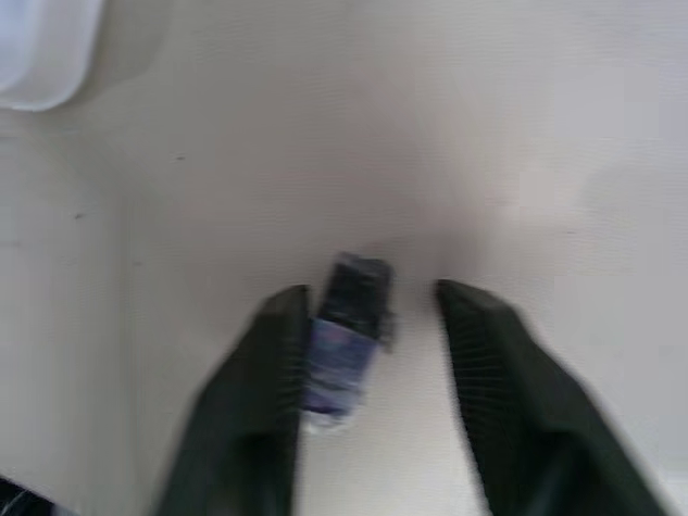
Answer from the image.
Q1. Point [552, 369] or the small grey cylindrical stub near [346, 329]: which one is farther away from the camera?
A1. small grey cylindrical stub near [346, 329]

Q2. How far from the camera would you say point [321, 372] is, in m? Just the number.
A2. 0.092

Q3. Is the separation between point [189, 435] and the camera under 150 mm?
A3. yes

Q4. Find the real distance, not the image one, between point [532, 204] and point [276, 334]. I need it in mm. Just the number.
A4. 69

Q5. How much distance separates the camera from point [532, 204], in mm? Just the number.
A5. 103

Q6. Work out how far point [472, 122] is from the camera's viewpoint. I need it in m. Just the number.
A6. 0.102

